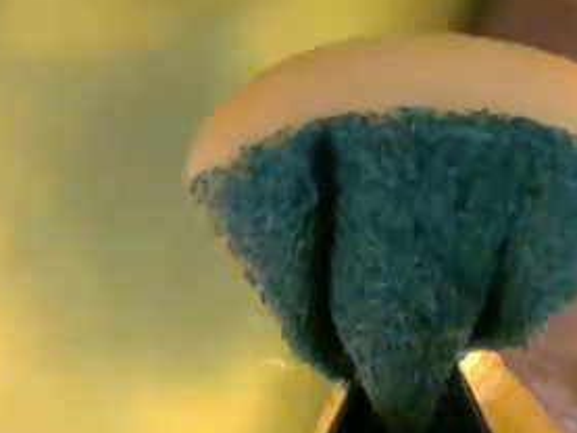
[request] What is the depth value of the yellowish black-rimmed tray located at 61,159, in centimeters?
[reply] Estimated at 25.6 cm.
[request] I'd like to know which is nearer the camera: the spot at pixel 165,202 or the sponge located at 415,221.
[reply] Going with the sponge located at 415,221.
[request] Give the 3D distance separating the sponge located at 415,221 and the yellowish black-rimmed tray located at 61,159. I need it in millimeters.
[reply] Around 211 mm.
